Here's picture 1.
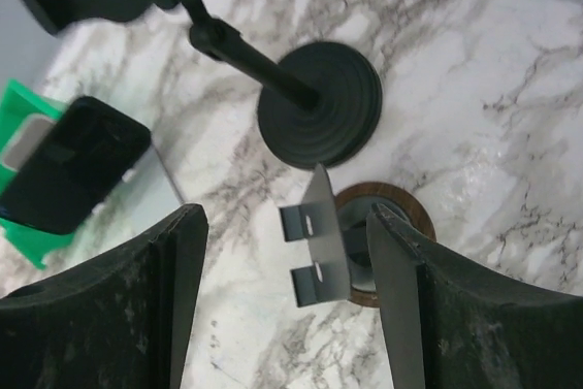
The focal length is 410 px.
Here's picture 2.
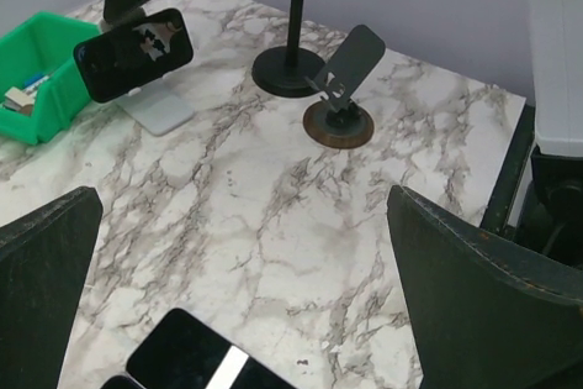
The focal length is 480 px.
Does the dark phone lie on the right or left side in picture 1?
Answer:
left
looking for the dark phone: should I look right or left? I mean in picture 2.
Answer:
left
